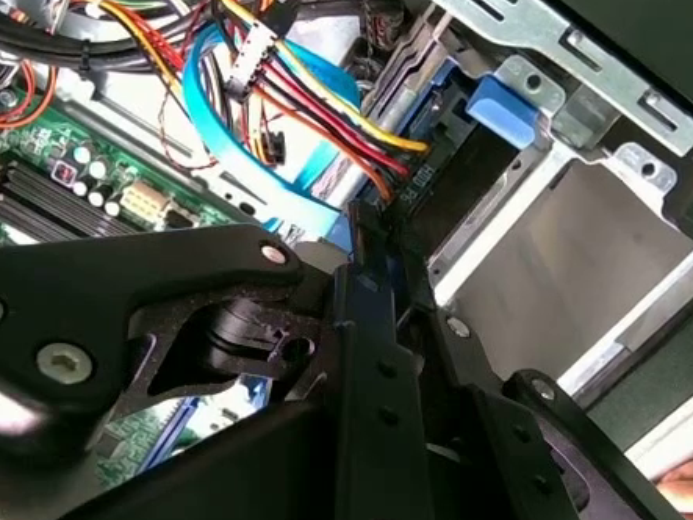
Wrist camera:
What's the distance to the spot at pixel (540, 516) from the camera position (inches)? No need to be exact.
3 inches
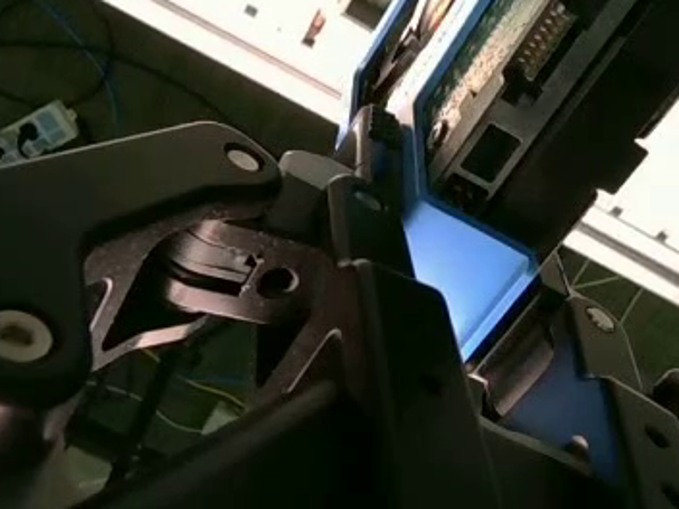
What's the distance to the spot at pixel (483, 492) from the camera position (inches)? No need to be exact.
3 inches
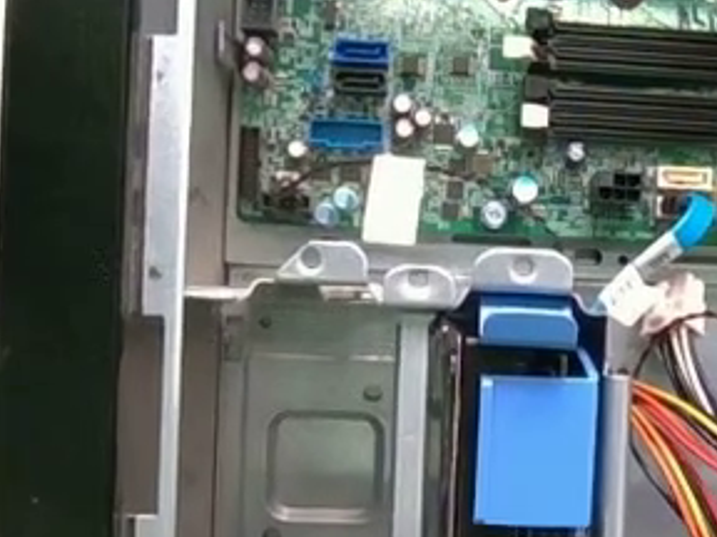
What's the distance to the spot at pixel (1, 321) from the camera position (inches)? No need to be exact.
6 inches
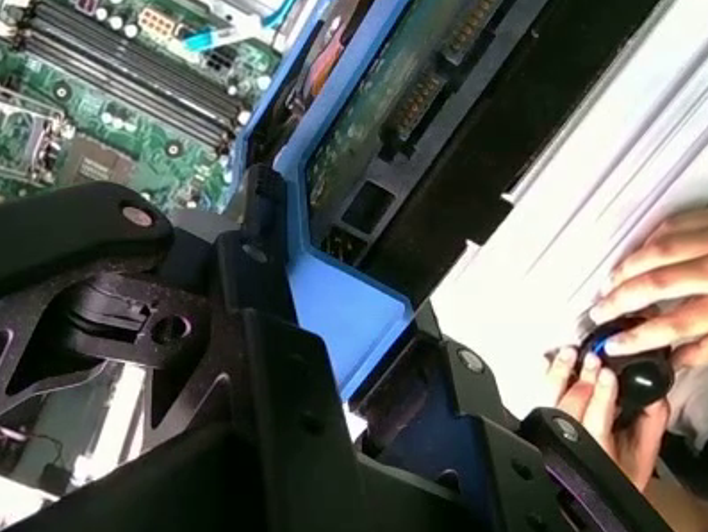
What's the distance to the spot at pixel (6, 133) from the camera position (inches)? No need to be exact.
17 inches
